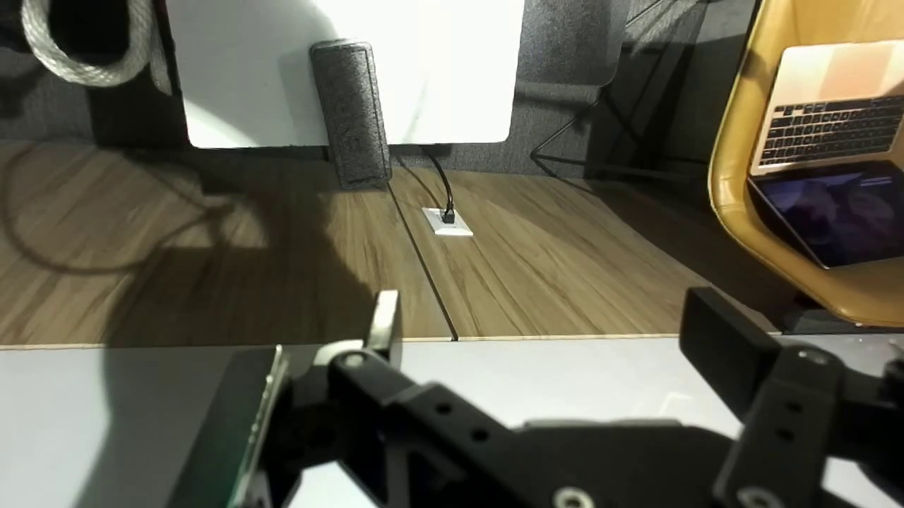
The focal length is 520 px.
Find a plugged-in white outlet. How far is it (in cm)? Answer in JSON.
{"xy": [452, 226], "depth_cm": 114.5}
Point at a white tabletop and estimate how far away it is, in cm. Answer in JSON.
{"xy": [459, 77], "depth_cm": 47.9}
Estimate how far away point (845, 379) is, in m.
0.114
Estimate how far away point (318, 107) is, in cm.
46.4
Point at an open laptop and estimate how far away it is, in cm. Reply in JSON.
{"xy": [833, 134], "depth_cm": 77.2}
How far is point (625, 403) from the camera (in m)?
0.674
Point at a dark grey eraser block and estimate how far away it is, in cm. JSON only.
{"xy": [351, 113], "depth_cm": 45.5}
